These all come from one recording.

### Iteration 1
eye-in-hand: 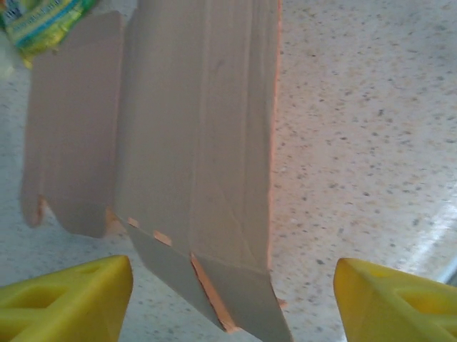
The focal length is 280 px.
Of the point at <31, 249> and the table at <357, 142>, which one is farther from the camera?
Probably the point at <31, 249>.

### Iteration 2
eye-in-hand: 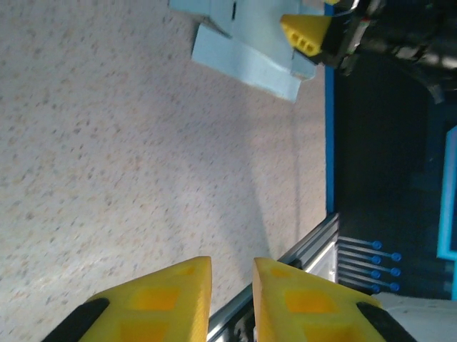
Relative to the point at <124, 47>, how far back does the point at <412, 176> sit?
The point at <412, 176> sits 33.5 cm further back.

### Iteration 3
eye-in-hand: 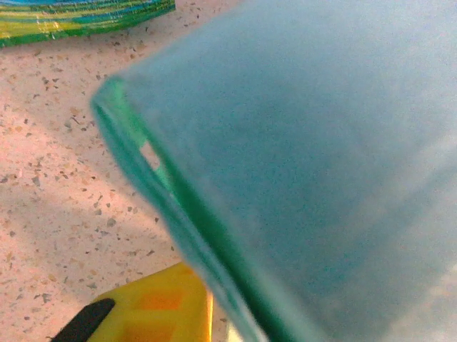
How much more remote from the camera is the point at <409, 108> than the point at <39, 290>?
Depth difference is 3.3 cm.
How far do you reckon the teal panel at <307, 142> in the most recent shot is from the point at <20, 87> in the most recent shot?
Estimated: 13.1 cm.

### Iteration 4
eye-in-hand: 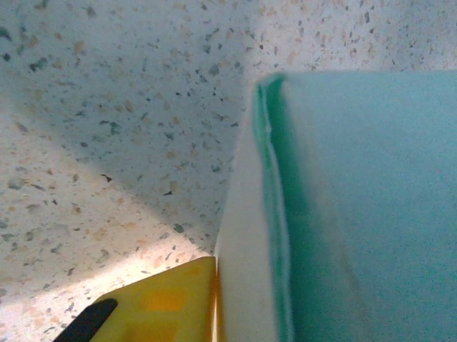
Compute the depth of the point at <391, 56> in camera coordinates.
Somewhere near 14.7 cm.
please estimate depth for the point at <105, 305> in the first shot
Its depth is about 7.7 cm.
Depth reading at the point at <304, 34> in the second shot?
It's roughly 32.1 cm from the lens.
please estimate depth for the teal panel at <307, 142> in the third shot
Roughly 12.5 cm.
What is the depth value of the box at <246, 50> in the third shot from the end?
Looks like 32.5 cm.
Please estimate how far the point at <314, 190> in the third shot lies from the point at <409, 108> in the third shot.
Looks like 7.3 cm.
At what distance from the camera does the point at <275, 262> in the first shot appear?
It's roughly 21.7 cm from the lens.
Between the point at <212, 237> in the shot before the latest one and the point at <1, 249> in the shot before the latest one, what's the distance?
Roughly 8.4 cm.
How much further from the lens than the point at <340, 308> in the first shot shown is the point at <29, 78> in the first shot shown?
About 21.9 cm further away.
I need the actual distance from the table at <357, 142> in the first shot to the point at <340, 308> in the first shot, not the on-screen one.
Roughly 15.6 cm.
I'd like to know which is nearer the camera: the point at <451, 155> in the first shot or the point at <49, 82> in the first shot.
The point at <451, 155> in the first shot, by the look of it.
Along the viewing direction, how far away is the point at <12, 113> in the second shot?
It's 16.9 cm away.
